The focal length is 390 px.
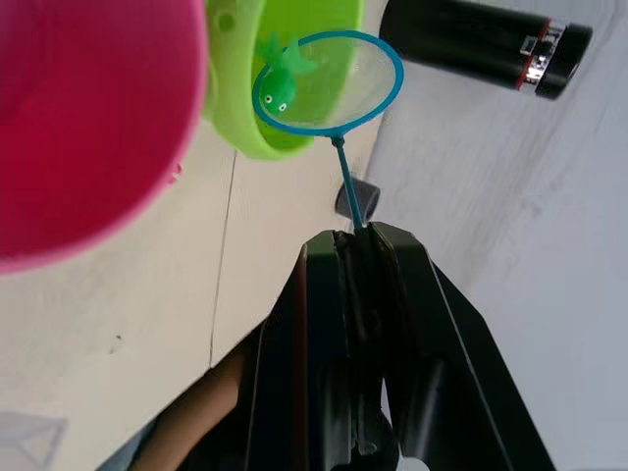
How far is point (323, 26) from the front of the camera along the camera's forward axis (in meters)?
0.206

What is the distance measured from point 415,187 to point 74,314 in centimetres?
55.5

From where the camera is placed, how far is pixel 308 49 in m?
0.180

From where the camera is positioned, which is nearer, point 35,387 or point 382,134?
point 35,387

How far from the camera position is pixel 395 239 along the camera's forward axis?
0.251ft

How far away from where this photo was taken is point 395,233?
8.1 cm

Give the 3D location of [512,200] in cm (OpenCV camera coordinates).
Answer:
(32.3, -5.3, 61.8)

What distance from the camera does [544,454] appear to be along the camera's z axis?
0.054m

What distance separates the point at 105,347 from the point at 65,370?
0.091ft

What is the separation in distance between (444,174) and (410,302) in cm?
61.9

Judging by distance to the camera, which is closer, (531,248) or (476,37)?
(476,37)

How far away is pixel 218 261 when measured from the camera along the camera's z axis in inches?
13.65

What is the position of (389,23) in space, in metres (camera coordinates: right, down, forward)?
(0.082, -0.231, 0.417)

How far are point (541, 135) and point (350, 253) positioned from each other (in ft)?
1.971

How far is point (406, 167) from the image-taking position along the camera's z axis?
0.653 m

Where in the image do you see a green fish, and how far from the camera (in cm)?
(280,82), 18.1 cm

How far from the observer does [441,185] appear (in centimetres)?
64.6
